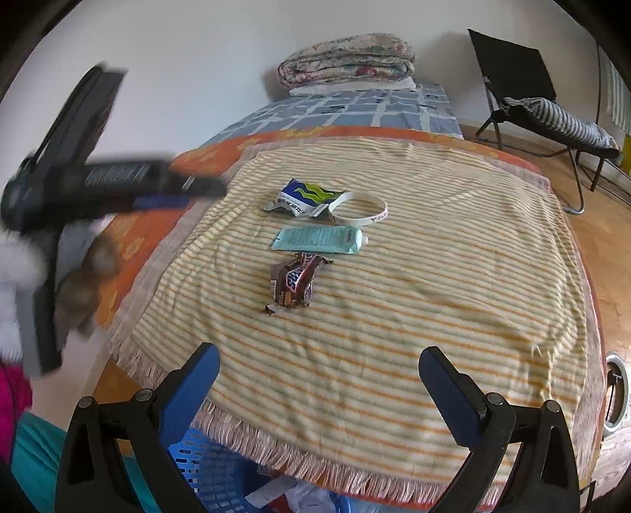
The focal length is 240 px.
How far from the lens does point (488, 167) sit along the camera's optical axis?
31.9 cm

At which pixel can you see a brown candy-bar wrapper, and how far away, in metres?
[294,282], 0.217 metres

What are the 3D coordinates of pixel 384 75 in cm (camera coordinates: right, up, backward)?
(33.9, 99.7, -88.0)

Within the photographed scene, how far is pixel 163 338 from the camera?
235 mm

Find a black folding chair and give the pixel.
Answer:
(525, 91)

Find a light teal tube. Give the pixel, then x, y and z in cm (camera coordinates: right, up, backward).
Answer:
[318, 240], at (0.2, 3.8, -26.6)

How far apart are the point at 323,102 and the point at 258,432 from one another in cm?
113.8

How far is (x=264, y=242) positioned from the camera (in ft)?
0.96

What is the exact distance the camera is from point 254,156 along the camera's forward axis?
0.47m

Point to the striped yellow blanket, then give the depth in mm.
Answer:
[434,276], 219 mm

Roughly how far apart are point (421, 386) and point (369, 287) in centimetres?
10.4

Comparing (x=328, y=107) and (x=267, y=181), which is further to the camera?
(x=328, y=107)

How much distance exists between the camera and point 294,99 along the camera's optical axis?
1.02m

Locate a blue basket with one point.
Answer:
(213, 474)

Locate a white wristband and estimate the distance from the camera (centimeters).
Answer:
(359, 208), 29.4 centimeters

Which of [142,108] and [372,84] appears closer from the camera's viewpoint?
[142,108]

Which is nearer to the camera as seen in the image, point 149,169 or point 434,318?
point 149,169

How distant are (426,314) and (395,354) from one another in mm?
46

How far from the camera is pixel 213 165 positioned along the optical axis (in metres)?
0.55

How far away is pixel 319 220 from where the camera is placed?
0.30m

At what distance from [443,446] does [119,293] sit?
1.619ft

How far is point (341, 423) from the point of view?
0.522 ft

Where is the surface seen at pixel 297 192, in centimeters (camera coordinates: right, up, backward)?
(-2.5, 10.8, -30.6)
